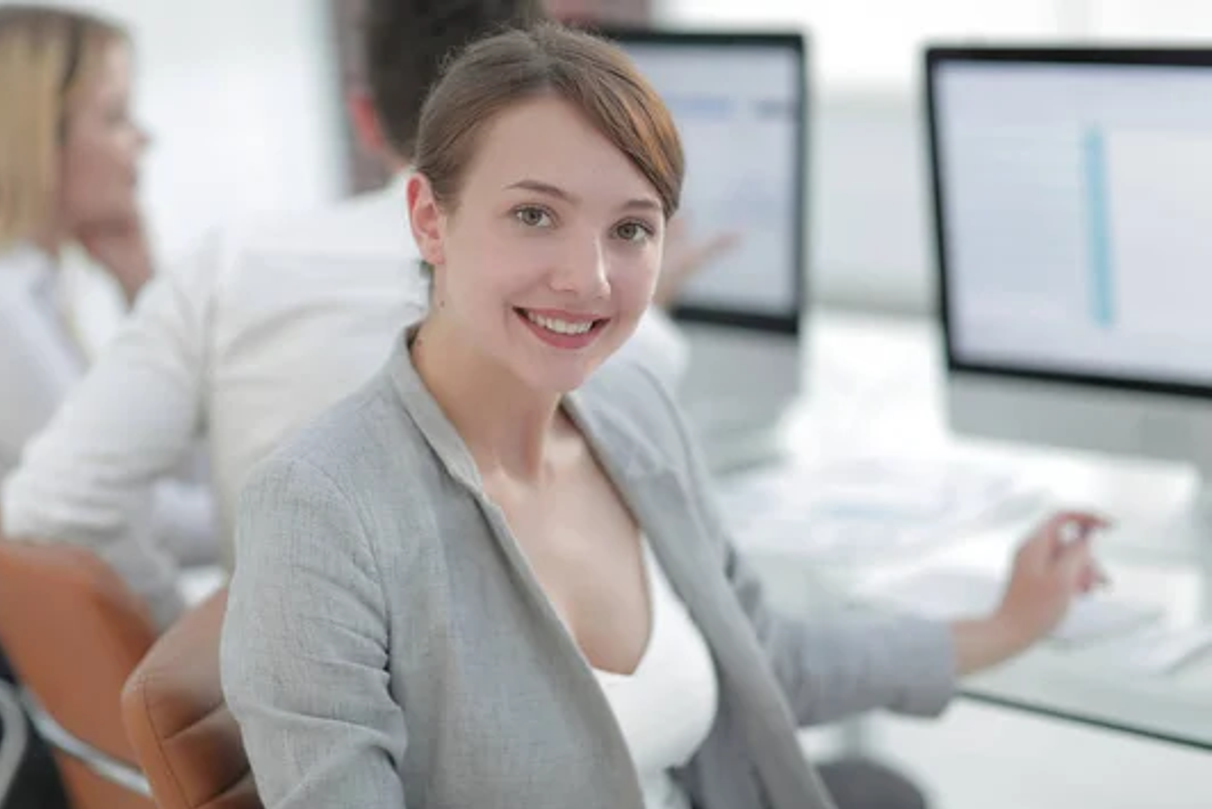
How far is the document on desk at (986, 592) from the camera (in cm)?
204.7
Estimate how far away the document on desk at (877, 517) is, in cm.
236.3
